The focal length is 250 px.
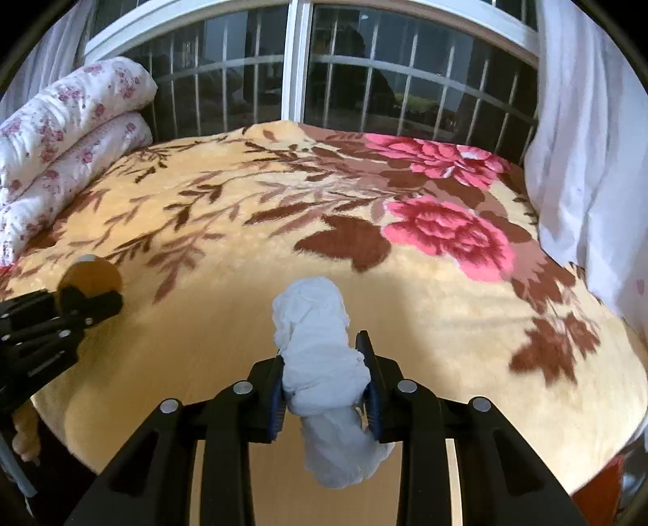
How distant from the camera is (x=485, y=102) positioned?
480mm

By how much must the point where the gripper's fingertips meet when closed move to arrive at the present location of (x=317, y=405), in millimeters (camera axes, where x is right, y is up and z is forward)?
(-4, -8, -48)

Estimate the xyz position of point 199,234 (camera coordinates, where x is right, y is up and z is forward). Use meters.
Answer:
(-0.148, 0.054, 0.261)

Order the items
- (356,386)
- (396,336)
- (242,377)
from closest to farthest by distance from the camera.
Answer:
(356,386) < (242,377) < (396,336)

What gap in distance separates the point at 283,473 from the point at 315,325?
0.269ft

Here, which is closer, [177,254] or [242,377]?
[242,377]

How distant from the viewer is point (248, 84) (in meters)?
0.551

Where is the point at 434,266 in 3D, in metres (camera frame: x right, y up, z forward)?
(0.119, 0.015, 0.256)

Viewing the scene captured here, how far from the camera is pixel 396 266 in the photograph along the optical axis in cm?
25.3

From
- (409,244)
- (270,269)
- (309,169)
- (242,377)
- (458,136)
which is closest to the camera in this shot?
(242,377)

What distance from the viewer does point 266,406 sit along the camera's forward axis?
6.9 centimetres

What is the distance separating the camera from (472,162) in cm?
48.7

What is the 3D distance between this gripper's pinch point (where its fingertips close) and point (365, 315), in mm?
80

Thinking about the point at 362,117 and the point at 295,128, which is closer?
the point at 295,128

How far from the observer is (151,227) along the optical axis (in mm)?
257

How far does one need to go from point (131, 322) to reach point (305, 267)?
0.168m

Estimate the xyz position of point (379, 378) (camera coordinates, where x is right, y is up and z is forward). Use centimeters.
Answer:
(1.9, -3.5, 8.4)

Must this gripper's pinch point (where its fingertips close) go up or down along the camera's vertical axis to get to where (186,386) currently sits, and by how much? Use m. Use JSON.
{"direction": "down", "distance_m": 0.027}

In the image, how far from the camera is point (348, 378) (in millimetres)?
85

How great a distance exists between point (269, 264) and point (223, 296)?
2.39 inches

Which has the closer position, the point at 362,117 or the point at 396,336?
the point at 396,336

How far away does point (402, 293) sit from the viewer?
22.6 centimetres

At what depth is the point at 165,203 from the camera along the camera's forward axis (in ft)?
0.949

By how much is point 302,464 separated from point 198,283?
0.170 metres

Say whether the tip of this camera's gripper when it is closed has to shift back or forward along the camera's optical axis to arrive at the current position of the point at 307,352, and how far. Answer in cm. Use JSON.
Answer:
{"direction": "back", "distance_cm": 3.8}

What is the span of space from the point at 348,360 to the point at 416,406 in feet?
0.102

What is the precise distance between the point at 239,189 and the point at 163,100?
724 millimetres
